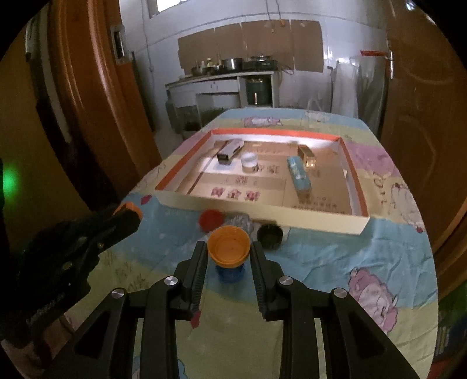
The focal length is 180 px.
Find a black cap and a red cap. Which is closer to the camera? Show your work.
Black cap: at (270, 234), depth ≈ 20.2 cm
Red cap: at (210, 219), depth ≈ 23.1 cm
Comparison: 20.2 < 23.1
Closer: black cap
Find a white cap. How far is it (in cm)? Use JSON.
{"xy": [249, 161], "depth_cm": 30.9}
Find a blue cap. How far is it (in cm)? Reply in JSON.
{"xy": [230, 274], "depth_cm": 16.9}
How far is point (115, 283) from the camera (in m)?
0.181
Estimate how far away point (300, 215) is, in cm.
19.5
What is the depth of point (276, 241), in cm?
19.4
